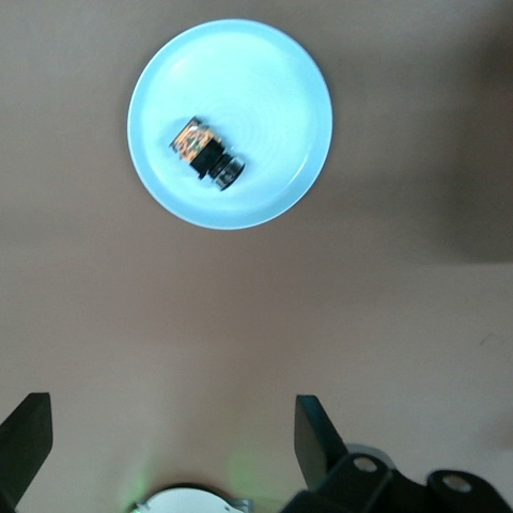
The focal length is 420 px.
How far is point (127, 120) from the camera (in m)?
0.376
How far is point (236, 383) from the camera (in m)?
0.536
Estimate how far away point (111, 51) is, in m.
0.370
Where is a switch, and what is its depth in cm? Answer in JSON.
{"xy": [206, 155], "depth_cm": 37.5}
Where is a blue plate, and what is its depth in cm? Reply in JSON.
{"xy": [281, 96], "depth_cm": 37.4}
